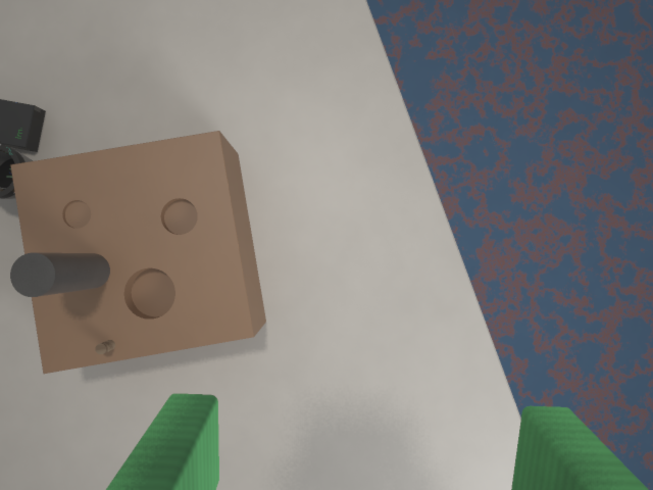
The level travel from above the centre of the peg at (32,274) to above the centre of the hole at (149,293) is 4.9 cm.
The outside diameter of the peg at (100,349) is 0.8 cm.
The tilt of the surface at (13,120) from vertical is 90°.
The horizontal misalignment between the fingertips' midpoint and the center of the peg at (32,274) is 19.4 cm.
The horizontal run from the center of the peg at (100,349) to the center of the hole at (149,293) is 5.1 cm.
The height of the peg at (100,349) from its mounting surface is 1.5 cm.
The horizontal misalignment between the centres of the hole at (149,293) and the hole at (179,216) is 6.6 cm.
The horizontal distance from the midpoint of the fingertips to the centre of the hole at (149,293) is 14.7 cm.
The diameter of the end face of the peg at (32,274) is 2.8 cm.
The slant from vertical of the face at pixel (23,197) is 90°.
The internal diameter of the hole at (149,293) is 4.1 cm.
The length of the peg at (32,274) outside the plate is 7.0 cm.
